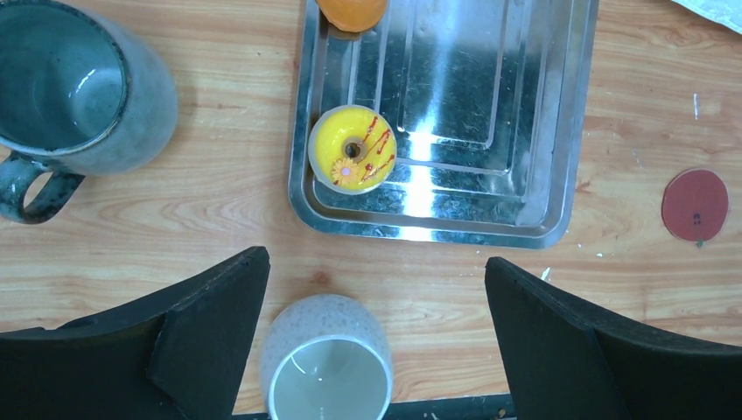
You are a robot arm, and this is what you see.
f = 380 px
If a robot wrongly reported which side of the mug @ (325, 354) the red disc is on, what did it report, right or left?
Left.
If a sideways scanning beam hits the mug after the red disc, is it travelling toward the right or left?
Left.
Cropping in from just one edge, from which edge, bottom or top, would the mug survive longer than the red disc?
Top.
